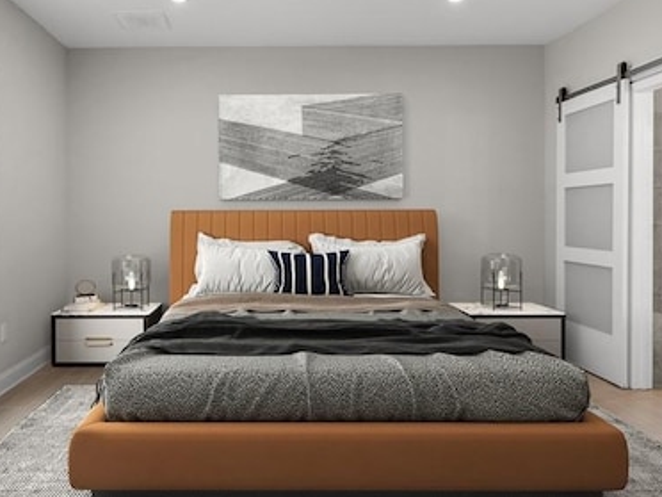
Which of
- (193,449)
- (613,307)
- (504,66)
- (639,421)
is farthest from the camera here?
(504,66)

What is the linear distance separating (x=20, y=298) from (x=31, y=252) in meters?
0.36

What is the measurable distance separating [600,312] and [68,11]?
4.17 metres

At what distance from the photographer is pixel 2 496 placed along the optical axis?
104 inches

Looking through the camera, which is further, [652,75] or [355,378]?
[652,75]

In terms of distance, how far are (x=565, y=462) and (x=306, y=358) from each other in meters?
1.03

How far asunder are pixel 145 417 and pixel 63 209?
3.21 metres

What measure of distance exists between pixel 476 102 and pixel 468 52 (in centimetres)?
41

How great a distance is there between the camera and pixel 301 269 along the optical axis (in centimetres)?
470

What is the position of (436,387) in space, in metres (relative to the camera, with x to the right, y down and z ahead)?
(0.40, 0.53, 2.72)

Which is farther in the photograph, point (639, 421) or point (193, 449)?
point (639, 421)

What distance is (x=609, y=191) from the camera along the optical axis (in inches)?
188

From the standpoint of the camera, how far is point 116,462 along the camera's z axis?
2.52 metres

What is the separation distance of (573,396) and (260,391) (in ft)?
3.96

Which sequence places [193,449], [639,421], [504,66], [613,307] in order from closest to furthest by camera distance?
[193,449]
[639,421]
[613,307]
[504,66]

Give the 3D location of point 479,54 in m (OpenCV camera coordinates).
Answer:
(1.18, -1.56, 5.61)

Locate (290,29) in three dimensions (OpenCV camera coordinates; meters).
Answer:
(-0.30, -1.60, 4.96)

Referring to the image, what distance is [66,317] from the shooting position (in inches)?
192

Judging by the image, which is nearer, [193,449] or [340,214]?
[193,449]

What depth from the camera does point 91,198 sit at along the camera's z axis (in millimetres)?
5416

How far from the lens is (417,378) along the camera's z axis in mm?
2732

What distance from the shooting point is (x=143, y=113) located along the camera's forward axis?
541 centimetres

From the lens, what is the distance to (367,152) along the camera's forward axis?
5513 millimetres
